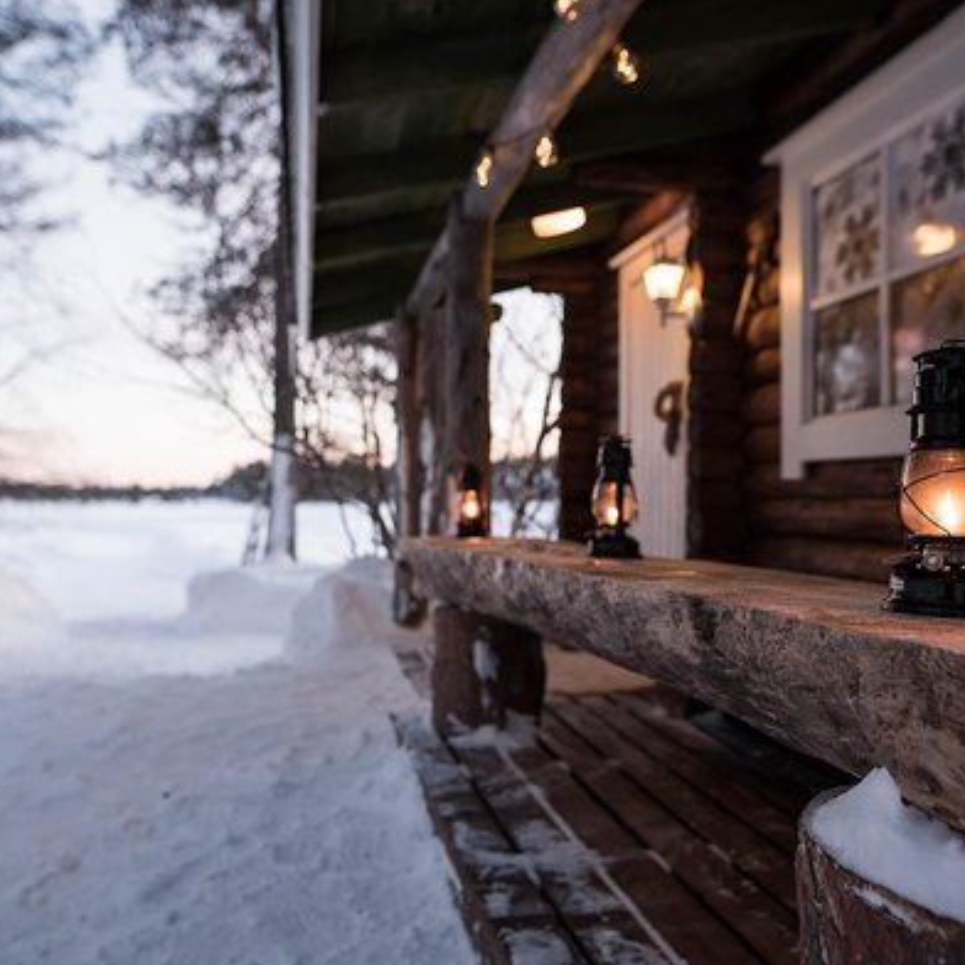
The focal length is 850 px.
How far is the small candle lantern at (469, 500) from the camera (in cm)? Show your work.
Edge pixels: (470, 462), (472, 538)
Real size ≈ 39.9 cm
Size in pixels = √((472 - 470)² + (538 - 462)²) = 76 px
Depth = focal length × real size / size in pixels = 850 × 39.9 / 76 = 446.2 cm
